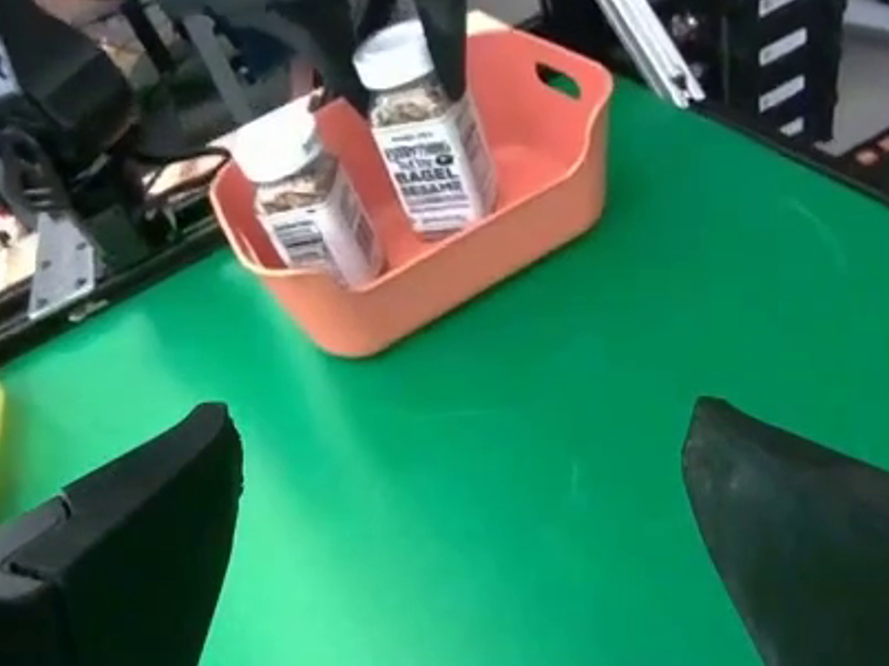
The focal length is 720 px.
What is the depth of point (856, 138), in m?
1.543
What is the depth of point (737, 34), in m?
0.557
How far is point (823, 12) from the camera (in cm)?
56.7
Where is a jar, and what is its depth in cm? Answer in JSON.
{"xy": [425, 131], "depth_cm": 34.7}
